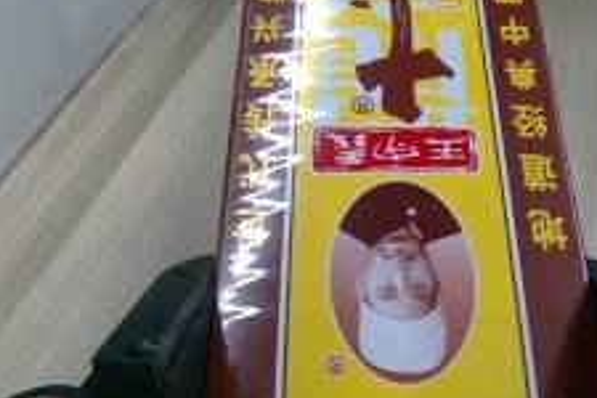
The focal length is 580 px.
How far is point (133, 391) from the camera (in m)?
0.06
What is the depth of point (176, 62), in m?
0.23
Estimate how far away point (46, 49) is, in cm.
18.0
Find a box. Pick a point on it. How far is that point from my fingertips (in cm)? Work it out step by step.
Where the fingertips would meet: at (394, 298), depth ≈ 11.4 cm
Box: at (404, 346), depth ≈ 7.6 cm
Forward = object depth - fingertip depth = 7.6 - 11.4 = -3.8 cm
Right of the fingertips ≈ -0.2 cm
Down from the fingertips ≈ 0.4 cm
Total distance = √(forward² + right² + down²) = √((-3.8)² + (-0.2)² + 0.4²) = 3.8 cm
